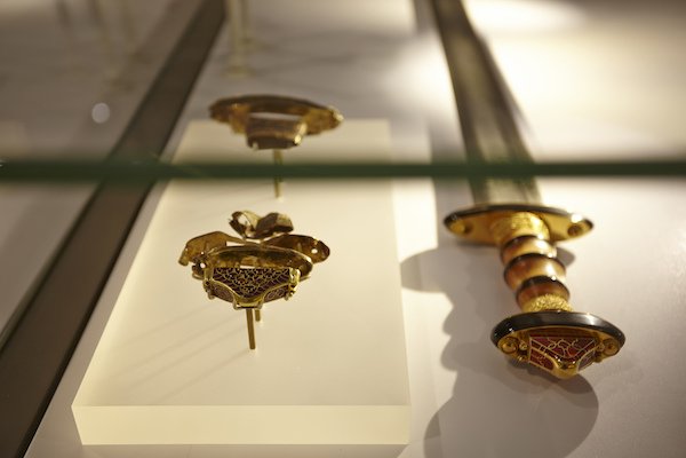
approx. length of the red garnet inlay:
4.3 cm
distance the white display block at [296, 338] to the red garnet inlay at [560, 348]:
18.4 cm
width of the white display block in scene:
22.3 cm
